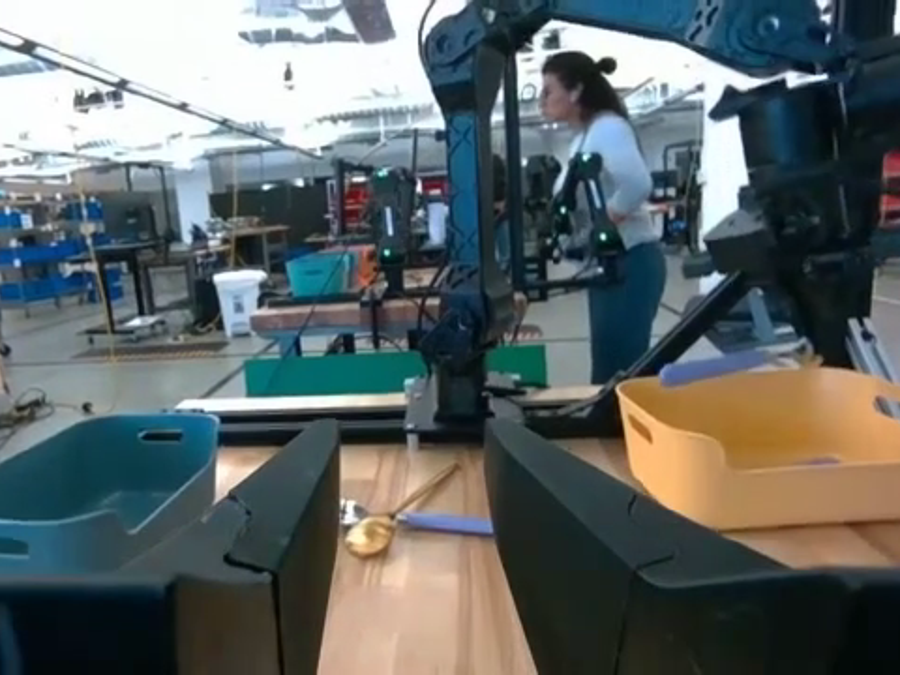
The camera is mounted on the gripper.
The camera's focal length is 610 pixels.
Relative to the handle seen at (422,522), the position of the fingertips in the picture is higher.
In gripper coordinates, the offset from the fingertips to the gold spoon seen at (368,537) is 0.006 m left, 0.242 m down and 0.289 m forward.
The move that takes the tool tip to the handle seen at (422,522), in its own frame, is 0.036 m right, 0.241 m down and 0.306 m forward.
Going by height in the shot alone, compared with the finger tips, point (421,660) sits lower.
